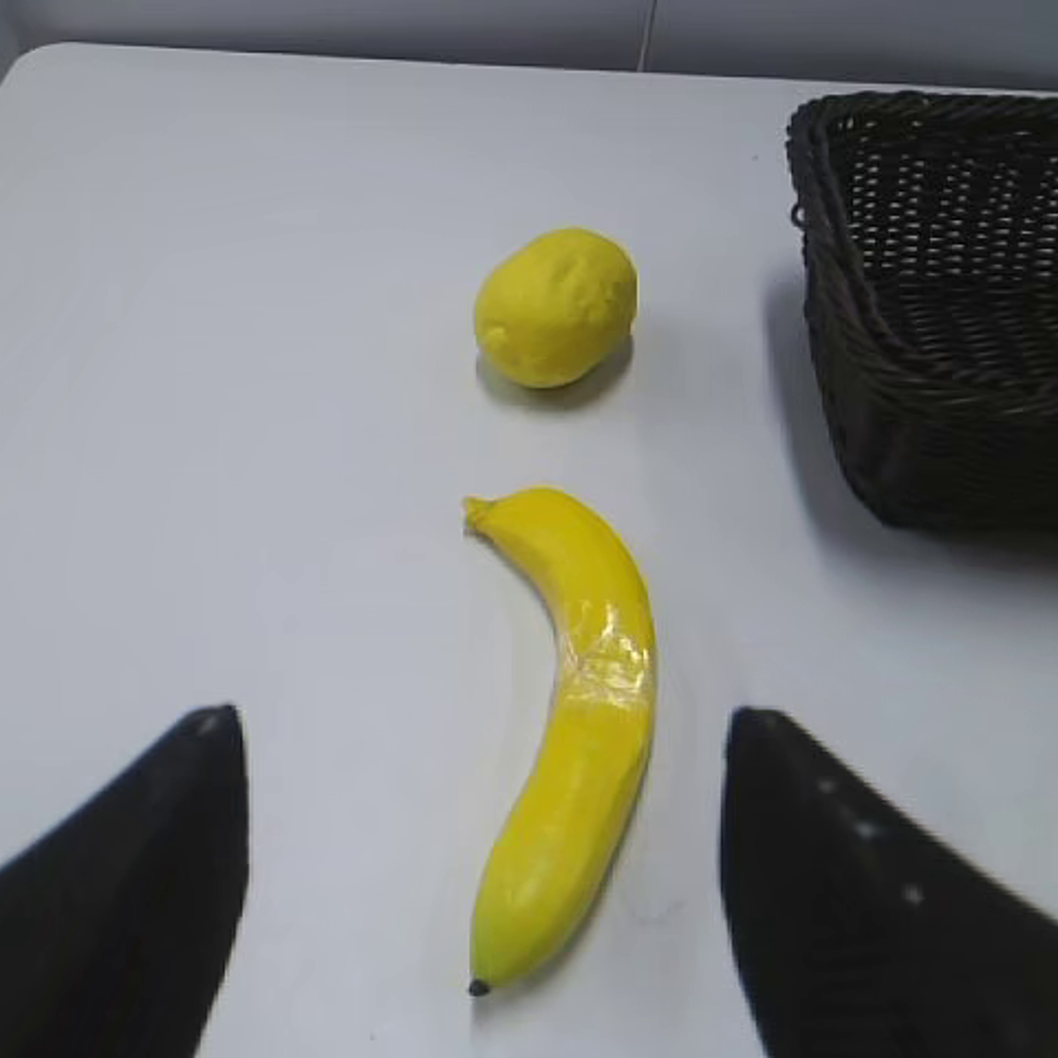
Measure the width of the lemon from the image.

About 7.4 cm.

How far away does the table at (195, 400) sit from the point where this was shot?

The depth is 47.4 cm.

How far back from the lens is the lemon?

It's about 43.9 cm away.

